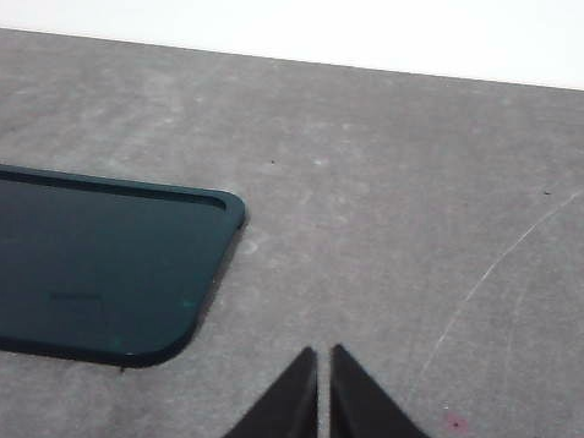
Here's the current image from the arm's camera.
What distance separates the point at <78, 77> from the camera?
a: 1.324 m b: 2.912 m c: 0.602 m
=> c
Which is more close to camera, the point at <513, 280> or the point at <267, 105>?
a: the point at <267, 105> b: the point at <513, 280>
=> b
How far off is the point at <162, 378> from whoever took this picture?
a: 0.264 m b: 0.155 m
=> a
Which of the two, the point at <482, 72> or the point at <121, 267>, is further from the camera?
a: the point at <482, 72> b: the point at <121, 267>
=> a
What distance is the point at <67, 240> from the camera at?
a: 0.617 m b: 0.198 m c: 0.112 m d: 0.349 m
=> d
